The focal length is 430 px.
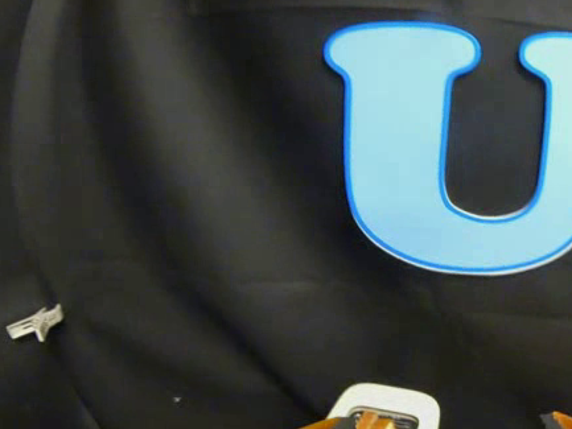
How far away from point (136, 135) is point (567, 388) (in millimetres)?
688

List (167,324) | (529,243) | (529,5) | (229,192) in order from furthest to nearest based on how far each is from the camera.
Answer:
(167,324), (229,192), (529,243), (529,5)

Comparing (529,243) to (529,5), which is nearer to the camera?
(529,5)

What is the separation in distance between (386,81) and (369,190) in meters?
0.136

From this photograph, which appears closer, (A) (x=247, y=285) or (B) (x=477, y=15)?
(B) (x=477, y=15)

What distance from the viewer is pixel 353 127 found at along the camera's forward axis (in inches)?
17.35

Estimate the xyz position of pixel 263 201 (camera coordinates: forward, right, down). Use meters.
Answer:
(0.517, -0.028, -0.018)

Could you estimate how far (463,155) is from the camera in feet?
1.309

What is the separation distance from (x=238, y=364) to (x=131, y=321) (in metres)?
0.187

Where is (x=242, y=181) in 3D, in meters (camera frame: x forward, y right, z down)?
(0.518, -0.055, -0.045)

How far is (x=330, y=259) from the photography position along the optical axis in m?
0.509

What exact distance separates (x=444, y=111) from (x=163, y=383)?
2.090ft

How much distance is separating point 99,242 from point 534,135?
1.976 feet

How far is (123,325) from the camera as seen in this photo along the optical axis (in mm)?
628

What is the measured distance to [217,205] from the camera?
1.745 feet

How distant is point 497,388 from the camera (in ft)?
1.511

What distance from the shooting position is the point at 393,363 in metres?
0.515

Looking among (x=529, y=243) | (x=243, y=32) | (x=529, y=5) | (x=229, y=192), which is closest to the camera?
(x=529, y=5)

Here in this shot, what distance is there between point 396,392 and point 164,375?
1.284ft

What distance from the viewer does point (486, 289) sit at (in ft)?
1.421

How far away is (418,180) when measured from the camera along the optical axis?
42.8 cm

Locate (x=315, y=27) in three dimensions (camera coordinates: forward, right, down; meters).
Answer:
(0.425, 0.016, -0.231)

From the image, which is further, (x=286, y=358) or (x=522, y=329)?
(x=286, y=358)
